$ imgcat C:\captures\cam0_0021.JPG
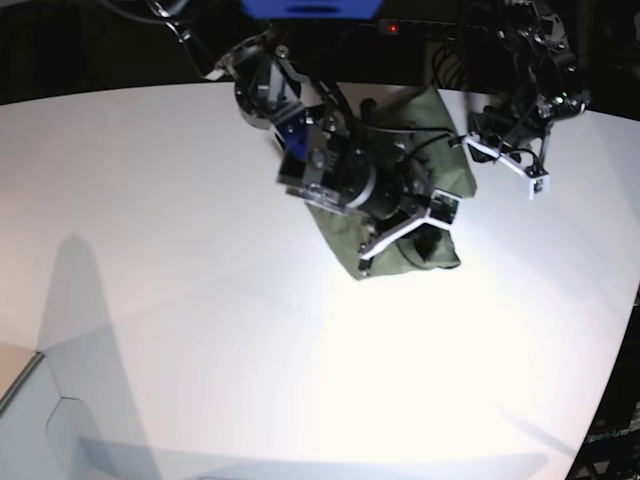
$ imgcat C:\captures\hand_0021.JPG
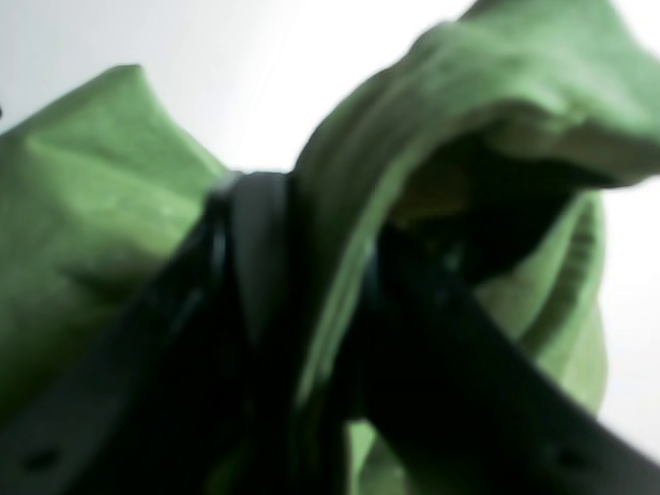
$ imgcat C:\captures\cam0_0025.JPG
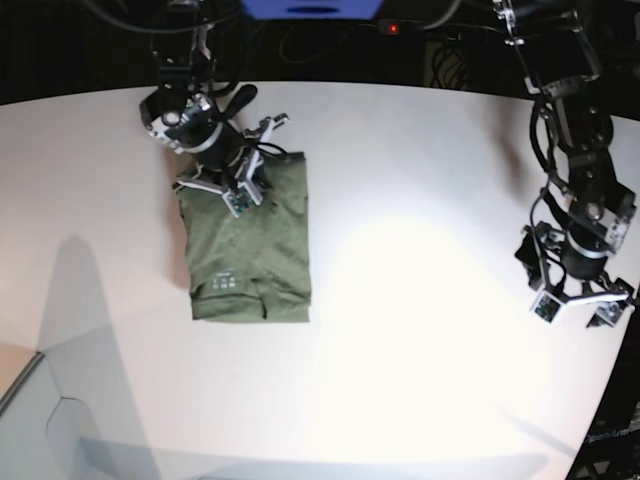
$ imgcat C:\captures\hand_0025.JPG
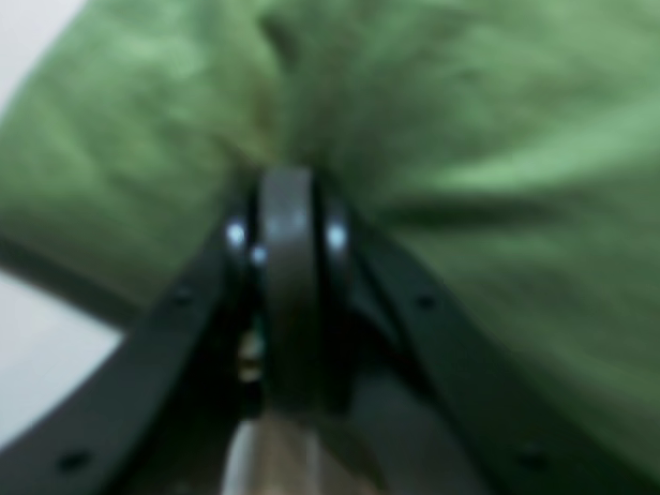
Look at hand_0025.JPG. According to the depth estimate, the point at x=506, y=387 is 0.068 m from the camera.
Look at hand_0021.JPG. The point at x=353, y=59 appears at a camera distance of 0.248 m.
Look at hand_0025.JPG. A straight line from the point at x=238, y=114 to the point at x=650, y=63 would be 0.086 m long.
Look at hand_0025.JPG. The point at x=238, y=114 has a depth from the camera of 0.114 m.
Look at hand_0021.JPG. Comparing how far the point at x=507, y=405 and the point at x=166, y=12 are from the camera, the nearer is the point at x=507, y=405.
